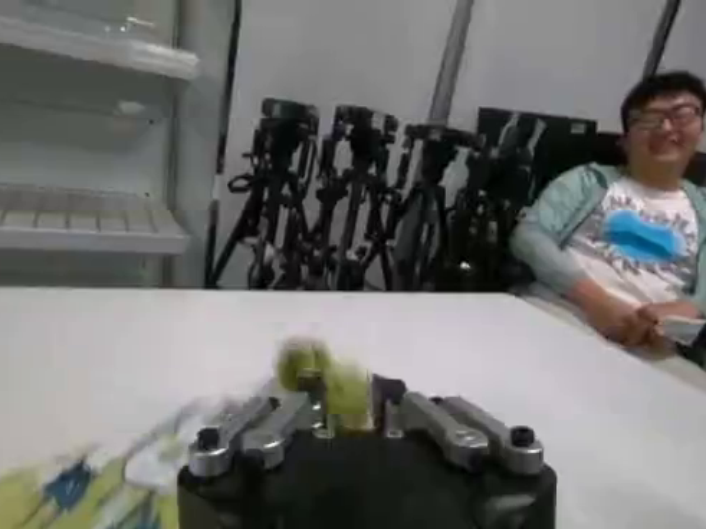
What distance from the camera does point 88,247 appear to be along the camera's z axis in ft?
3.040

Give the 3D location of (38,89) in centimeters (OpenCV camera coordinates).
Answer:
(-76.7, -42.6, 110.4)

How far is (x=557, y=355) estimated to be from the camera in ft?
2.127

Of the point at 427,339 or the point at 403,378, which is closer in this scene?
the point at 403,378

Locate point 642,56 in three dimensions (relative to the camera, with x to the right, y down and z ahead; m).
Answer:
(1.477, -1.065, 2.530)

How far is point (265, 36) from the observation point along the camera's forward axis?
1.525 meters

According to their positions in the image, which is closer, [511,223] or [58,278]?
[58,278]

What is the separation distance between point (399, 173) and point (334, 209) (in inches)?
13.87

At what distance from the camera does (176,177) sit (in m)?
1.305

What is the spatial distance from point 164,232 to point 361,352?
67.4 centimetres

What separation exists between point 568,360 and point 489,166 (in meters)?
1.089

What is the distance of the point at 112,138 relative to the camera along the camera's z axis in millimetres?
1218

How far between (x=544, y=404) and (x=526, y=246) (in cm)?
90.5

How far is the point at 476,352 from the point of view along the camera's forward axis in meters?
0.599

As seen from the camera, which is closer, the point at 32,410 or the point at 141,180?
the point at 32,410

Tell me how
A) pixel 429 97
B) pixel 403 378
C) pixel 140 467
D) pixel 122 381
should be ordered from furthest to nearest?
pixel 429 97 → pixel 403 378 → pixel 122 381 → pixel 140 467

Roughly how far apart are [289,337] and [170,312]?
0.136 meters

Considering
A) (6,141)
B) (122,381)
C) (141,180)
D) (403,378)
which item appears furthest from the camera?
(141,180)

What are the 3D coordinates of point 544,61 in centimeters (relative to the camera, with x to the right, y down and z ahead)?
(85.9, -91.8, 220.3)

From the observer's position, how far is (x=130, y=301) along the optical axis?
51.9 cm

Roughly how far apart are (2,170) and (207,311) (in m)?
0.950

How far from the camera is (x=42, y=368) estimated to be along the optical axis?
0.374 meters

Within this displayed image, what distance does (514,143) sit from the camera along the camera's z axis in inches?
75.78
